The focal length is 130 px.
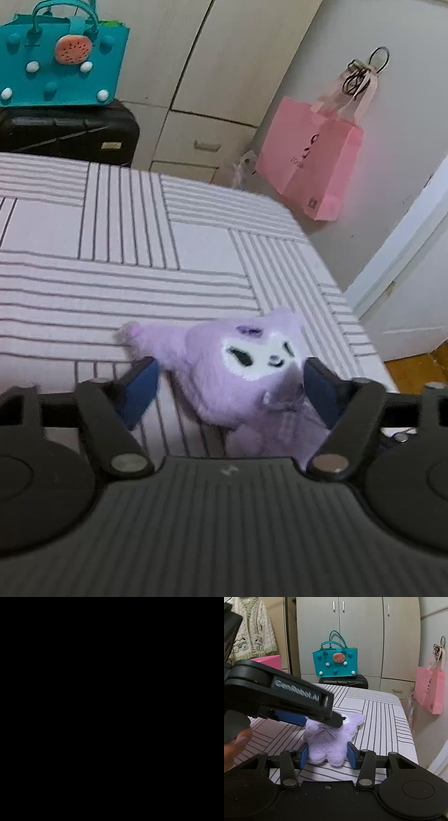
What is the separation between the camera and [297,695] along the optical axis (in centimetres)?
8.0

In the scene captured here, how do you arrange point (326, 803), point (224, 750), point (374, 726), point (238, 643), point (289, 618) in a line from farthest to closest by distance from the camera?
point (289, 618)
point (238, 643)
point (374, 726)
point (224, 750)
point (326, 803)

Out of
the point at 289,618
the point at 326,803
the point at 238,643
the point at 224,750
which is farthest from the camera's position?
the point at 289,618

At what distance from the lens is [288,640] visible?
0.758 m

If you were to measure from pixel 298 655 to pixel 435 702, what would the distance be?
51.19 inches

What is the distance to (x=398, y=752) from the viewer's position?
17.4 cm

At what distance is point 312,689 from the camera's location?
87mm

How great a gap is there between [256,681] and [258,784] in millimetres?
54

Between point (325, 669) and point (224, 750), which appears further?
point (325, 669)

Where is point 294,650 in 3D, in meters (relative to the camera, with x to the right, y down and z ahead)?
(-0.416, -0.606, 1.185)

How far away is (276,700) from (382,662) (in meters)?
1.067

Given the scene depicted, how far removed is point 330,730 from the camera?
0.154 metres

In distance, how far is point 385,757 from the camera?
0.089 meters

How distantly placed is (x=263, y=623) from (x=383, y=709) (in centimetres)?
118.2

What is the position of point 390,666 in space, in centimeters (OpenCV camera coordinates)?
(46.5, -36.3, 97.8)

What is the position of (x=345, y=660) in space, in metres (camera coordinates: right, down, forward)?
(0.067, -0.333, 0.837)

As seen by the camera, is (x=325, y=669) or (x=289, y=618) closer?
(x=325, y=669)

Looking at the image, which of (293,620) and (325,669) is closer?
(325,669)

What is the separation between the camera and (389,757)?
0.274 ft

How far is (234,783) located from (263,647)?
120.4 cm

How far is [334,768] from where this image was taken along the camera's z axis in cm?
15.0

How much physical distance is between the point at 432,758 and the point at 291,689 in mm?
934

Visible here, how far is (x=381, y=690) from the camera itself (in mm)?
1099
